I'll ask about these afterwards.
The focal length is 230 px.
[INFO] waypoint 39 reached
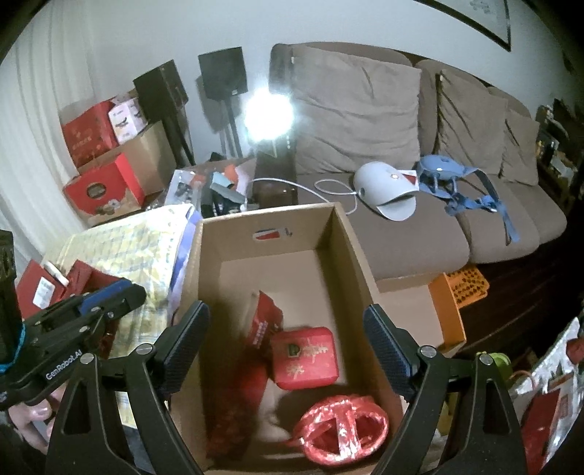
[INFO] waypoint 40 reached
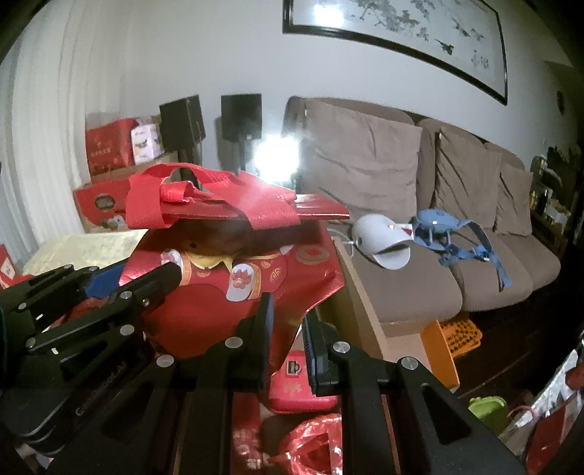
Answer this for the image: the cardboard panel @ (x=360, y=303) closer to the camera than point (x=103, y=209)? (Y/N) Y
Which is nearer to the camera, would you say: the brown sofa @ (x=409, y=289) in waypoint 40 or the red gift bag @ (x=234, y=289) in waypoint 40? Measured from the camera, the closer of the brown sofa @ (x=409, y=289) in waypoint 40 and the red gift bag @ (x=234, y=289) in waypoint 40 is the red gift bag.
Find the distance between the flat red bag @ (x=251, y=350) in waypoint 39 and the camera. The depth of the flat red bag @ (x=251, y=350) in waypoint 39 is 27.0 centimetres.
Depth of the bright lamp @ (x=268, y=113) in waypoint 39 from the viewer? Measured from the camera, the bright lamp @ (x=268, y=113) in waypoint 39 is 49.8 centimetres away.
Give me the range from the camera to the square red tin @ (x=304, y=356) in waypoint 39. The square red tin @ (x=304, y=356) in waypoint 39 appears at a camera distance of 24.3 centimetres.
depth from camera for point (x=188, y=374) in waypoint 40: The z-distance from the camera to point (x=188, y=374) in waypoint 40 is 6.6 centimetres.
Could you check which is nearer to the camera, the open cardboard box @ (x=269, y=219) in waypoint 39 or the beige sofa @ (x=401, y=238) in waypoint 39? Measured from the camera, the closer of the open cardboard box @ (x=269, y=219) in waypoint 39 and the beige sofa @ (x=401, y=238) in waypoint 39 is the open cardboard box.
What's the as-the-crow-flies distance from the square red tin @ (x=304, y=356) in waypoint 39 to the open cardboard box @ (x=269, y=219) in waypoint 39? The distance from the square red tin @ (x=304, y=356) in waypoint 39 to the open cardboard box @ (x=269, y=219) in waypoint 39 is 22.0 centimetres.
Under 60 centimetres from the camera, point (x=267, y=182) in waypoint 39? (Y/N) Y
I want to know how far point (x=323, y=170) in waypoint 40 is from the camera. The image puts point (x=323, y=170) in waypoint 40 at a depth of 84.7 centimetres.
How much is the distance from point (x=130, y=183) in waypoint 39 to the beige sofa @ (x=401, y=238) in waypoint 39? A string stretched from point (x=130, y=183) in waypoint 39 to the beige sofa @ (x=401, y=238) in waypoint 39 would measure 95.0 centimetres.
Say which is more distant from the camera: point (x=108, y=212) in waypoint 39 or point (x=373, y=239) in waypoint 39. Of point (x=108, y=212) in waypoint 39 and point (x=373, y=239) in waypoint 39, the more remote from the camera is point (x=108, y=212) in waypoint 39.
